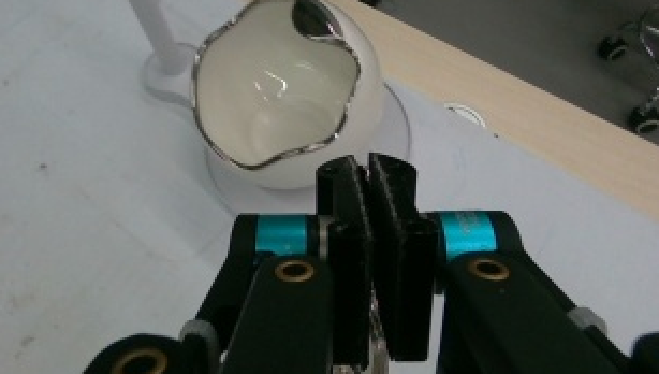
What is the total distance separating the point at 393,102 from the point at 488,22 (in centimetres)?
108.5

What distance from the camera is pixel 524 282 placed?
6.8 centimetres

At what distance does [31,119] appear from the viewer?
1.352ft

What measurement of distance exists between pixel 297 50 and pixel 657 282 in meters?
0.308

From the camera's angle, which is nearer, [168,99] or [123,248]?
[123,248]

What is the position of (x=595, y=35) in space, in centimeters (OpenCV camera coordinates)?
(72.7, -41.5, 128.7)

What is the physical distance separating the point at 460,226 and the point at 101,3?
20.15 inches

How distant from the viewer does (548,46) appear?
50.28 inches

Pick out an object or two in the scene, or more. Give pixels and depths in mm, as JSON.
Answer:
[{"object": "bowl", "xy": [282, 91], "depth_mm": 381}]

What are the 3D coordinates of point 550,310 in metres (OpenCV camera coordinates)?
(0.029, 0.016, 0.063)

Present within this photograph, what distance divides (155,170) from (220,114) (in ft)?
0.270

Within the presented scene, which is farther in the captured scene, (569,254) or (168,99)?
(168,99)

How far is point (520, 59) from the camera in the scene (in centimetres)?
126.2

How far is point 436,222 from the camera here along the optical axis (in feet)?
0.284

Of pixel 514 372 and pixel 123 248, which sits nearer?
pixel 514 372

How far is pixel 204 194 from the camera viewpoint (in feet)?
1.217

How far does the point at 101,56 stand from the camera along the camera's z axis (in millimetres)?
442

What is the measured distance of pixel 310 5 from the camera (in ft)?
0.960
